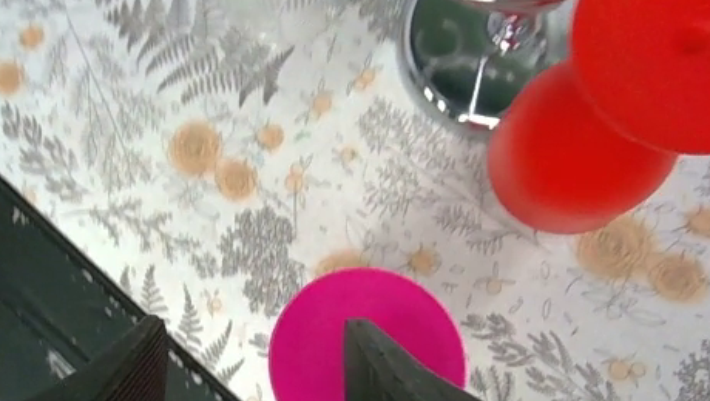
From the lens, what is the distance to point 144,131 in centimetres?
49.2

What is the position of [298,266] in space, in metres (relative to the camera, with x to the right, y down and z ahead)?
(-0.040, 0.046, 0.462)

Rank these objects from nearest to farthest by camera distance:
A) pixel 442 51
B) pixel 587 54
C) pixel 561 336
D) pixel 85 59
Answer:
pixel 587 54, pixel 561 336, pixel 442 51, pixel 85 59

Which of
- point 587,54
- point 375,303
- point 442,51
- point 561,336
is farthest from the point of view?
point 442,51

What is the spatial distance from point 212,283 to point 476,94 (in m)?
0.220

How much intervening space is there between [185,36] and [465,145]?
0.733 ft

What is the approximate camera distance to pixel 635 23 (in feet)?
0.742

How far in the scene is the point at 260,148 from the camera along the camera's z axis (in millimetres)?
482

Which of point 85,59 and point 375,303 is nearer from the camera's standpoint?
point 375,303

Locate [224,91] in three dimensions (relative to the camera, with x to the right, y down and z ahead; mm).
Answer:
(-98, -80, 493)

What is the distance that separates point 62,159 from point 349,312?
1.030 feet

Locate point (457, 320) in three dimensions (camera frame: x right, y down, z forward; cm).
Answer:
(6.5, 7.9, 44.6)

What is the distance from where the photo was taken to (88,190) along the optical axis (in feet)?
1.597

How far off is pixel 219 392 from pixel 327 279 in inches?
7.99

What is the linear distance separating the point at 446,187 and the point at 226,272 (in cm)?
16.3

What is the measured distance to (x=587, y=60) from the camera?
224mm

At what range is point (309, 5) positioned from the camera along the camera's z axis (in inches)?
12.47

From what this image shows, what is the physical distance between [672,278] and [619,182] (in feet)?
0.540

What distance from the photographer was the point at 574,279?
0.446 meters

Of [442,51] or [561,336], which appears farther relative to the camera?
[442,51]

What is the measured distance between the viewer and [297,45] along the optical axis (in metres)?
0.495

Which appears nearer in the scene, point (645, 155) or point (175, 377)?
point (645, 155)

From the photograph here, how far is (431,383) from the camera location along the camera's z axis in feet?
0.335
